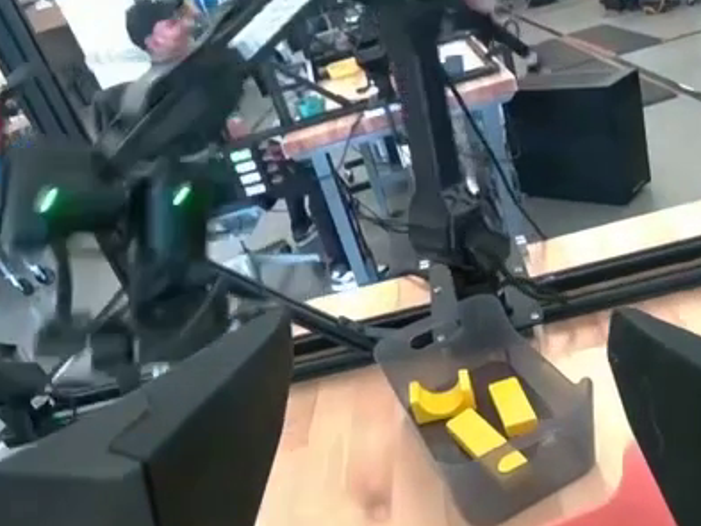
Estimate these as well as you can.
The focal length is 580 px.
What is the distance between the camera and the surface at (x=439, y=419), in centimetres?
I'd say 55.6 cm.

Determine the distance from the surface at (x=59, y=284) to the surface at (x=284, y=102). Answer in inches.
Best guess: 67.9 in.

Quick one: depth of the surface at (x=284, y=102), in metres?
The depth is 2.047 m.

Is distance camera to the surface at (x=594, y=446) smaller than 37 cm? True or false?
False.

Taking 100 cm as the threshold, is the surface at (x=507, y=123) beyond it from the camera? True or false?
True.

